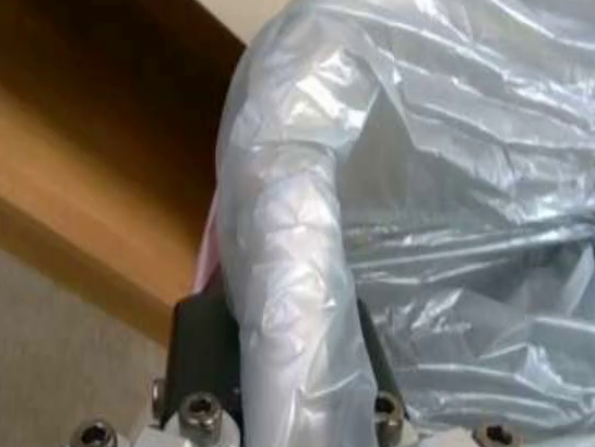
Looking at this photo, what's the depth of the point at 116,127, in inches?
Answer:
20.5
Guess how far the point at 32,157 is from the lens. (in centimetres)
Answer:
43.5
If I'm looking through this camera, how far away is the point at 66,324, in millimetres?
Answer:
467
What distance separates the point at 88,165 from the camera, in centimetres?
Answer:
47.7
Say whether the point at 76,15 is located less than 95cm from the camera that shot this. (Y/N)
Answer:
Y
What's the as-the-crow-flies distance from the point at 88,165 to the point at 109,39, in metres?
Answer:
0.144
